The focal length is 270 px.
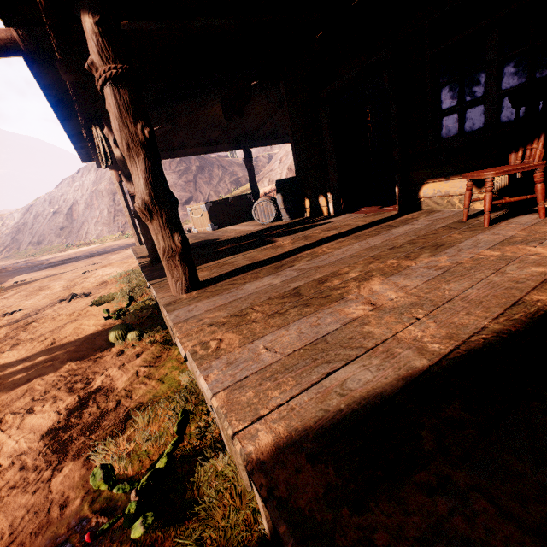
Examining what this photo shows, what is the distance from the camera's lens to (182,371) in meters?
3.11

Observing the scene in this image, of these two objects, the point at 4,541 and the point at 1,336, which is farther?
the point at 1,336

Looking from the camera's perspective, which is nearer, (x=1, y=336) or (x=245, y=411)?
(x=245, y=411)

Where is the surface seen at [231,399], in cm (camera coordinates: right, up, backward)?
(-17, -52, -113)

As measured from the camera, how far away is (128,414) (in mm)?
2623

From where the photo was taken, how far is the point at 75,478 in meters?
2.07

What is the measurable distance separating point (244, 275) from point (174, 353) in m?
1.61

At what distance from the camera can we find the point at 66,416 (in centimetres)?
280

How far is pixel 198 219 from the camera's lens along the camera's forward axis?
8492 mm

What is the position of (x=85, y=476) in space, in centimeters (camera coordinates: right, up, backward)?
(-143, -154, -207)

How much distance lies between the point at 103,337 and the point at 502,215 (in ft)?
19.2

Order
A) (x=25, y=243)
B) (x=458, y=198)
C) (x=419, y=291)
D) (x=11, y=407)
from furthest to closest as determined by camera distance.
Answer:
(x=25, y=243)
(x=458, y=198)
(x=11, y=407)
(x=419, y=291)

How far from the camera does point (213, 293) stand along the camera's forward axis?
2502 mm

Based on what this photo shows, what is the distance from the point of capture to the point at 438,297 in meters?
1.58

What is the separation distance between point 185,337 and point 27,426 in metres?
2.48

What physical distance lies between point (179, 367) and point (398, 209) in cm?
401

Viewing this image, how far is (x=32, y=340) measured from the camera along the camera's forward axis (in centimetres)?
518

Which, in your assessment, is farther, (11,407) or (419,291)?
(11,407)

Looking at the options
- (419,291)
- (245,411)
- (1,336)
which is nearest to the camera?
(245,411)

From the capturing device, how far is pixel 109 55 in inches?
82.1

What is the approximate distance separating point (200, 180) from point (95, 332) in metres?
37.2

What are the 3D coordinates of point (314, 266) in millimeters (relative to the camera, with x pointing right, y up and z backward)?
(400, 71, -2691)

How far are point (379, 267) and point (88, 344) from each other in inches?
181
